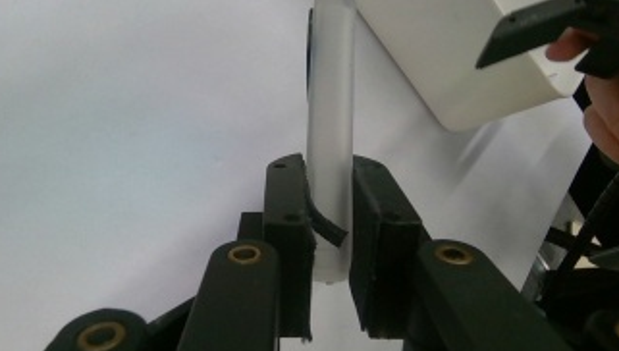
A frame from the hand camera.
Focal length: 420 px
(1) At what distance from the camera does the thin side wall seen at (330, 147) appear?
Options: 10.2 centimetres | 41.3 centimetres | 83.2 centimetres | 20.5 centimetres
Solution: 10.2 centimetres
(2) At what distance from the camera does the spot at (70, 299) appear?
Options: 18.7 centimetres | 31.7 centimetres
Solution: 18.7 centimetres
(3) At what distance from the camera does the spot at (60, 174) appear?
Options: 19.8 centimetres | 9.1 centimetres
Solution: 19.8 centimetres
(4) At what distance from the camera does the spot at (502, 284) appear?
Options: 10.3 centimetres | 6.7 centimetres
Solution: 6.7 centimetres
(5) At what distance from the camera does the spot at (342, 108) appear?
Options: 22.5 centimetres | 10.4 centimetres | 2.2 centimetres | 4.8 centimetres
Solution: 10.4 centimetres
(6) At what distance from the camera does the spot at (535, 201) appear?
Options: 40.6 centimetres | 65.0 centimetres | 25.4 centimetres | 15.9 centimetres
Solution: 40.6 centimetres
